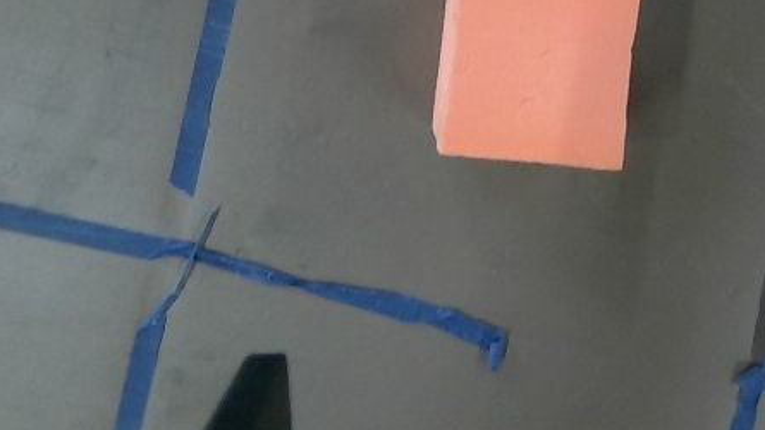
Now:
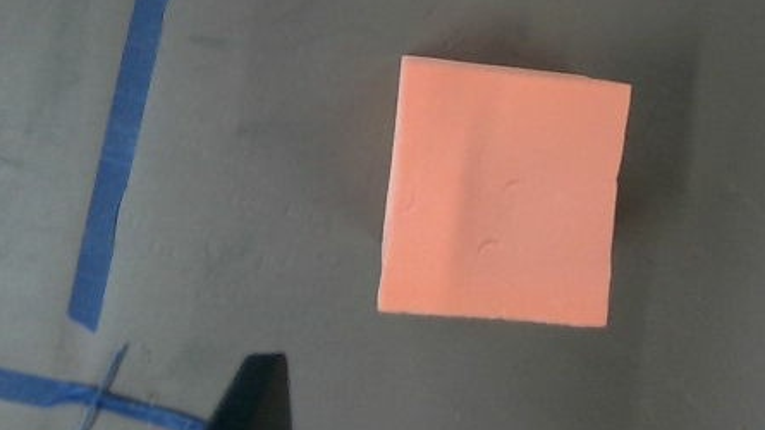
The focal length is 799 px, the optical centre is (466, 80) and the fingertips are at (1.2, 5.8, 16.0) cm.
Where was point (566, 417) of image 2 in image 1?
[586, 273]
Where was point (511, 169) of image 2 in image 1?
[546, 41]
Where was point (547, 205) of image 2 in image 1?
[575, 70]
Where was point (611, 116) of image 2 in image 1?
out of view
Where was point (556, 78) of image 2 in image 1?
out of view
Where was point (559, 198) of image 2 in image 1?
[585, 65]
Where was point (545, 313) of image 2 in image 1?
[573, 158]
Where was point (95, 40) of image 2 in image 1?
out of view
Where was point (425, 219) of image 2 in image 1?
[477, 80]
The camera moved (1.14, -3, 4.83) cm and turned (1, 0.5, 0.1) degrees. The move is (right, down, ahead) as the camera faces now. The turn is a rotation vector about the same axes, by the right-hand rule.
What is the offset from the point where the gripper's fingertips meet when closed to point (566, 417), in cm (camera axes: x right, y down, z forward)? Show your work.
Same point in image 1: (586, 273)
Lens distortion: small
Without the rotation = (586, 273) rotated by (-1, -0.5, -0.1) degrees = (580, 287)
Disparity in y = 287 - 417 = -130 px
Pixels from centre = 287 - 80 = 207 px
Depth = (focal length × move down - pixels from centre × move ahead) / disparity = (799 × (-3) - 207 × 4.83) / (-130) = (-2397 - 999.81) / (-130) = -3396.81 / (-130) = 26.1 cm
Right of the camera = (x - centre x) × depth / focal length = (566 - 466) × 26.1 / 799 = 3.3 cm
Down from the camera = (y - centre y) × depth / focal length = (417 - 80) × 26.1 / 799 = 11.0 cm
Offset = (right, down, depth) - fingertips = (3.3, 11.0, 26.1) - (1.2, 5.8, 16.0) = (2.1, 5.2, 10.1) cm
Between the fingers? no
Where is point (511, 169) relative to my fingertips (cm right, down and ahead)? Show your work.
Same point in image 1: (546, 41)
Lens distortion: small
Without the rotation = (546, 41) rotated by (-1, -0.5, -0.1) degrees = (539, 55)
Disparity in y = 55 - 169 = -114 px
Pixels from centre = 55 - 80 = -25 px
Depth = (focal length × move down - pixels from centre × move ahead) / disparity = (799 × (-3) - (-25) × 4.83) / (-114) = (-2397 - (-120.75)) / (-114) = -2276.25 / (-114) = 20.0 cm
Right of the camera = (x - centre x) × depth / focal length = (511 - 466) × 20.0 / 799 = 1.1 cm
Down from the camera = (y - centre y) × depth / focal length = (169 - 80) × 20.0 / 799 = 2.2 cm
Offset = (right, down, depth) - fingertips = (1.1, 2.2, 20.0) - (1.2, 5.8, 16.0) = (-0.1, -3.6, 4.0) cm
Between the fingers? no
